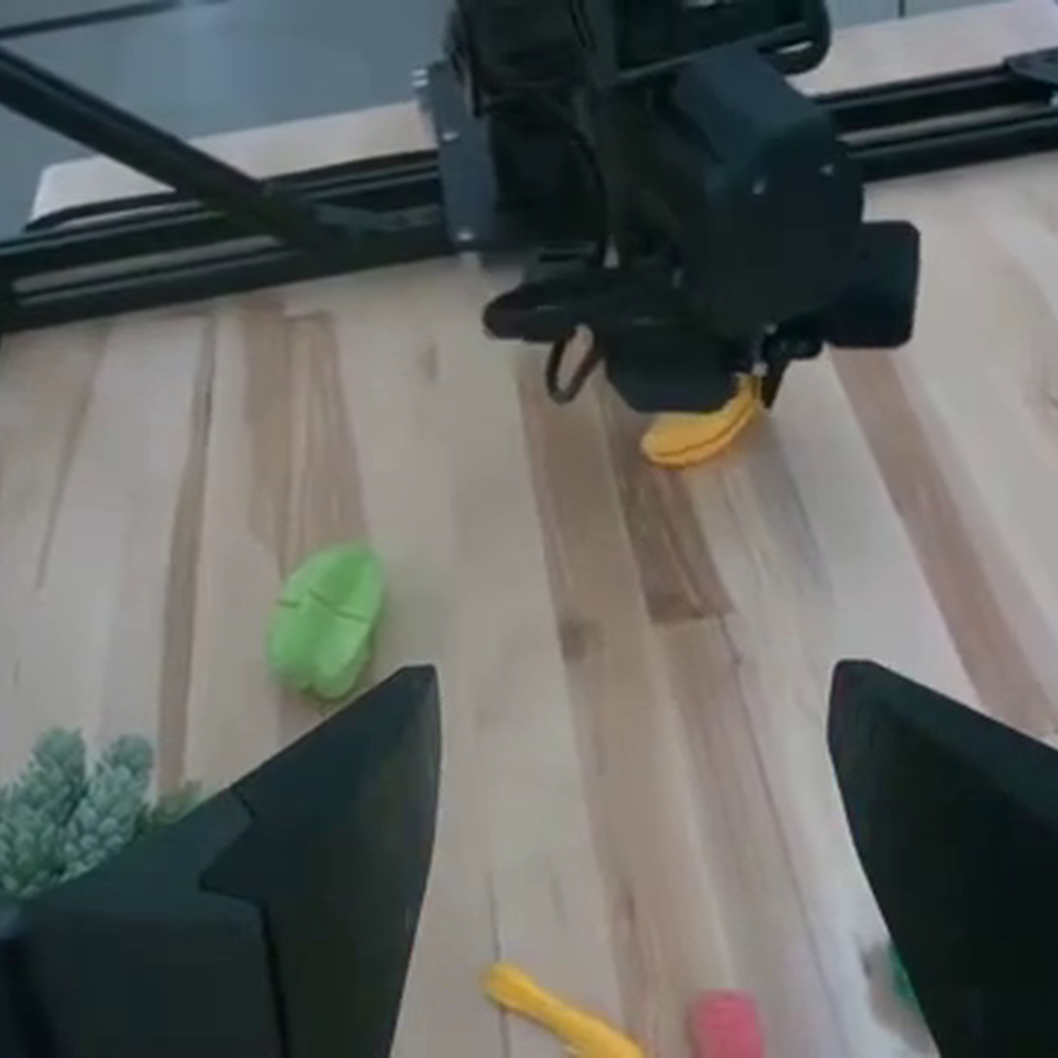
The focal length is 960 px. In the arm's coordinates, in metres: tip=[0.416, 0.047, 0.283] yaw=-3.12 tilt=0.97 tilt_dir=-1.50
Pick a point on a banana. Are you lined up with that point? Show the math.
Banana: pixel (706, 436)
Going straight down, the gripper lands at: (638, 1046)
Gap right in the image ≈ 0.050 m
Gap up in the image ≈ 0.279 m
Image right, in the arm's axes = (cos(yaw), sin(yaw)) = (cos(-3.12), sin(-3.12)) = (-1.000, -0.022)
Image up, in the arm's axes = (-sin(yaw), cos(yaw)) = (0.022, -1.000)
Move = gap right * image right + gap up * image up = 0.050 * (-1.000, -0.022) + 0.279 * (0.022, -1.000) = (-0.044, -0.280) m
New position = tip + move = (0.416, 0.047) + (-0.044, -0.280) = (0.372, -0.233) m
Distance to move = sqrt((-0.044)^2 + (-0.280)^2) = 0.283 m
Lined up (within 0.02 m)? 0.283 >= 0.02, so no
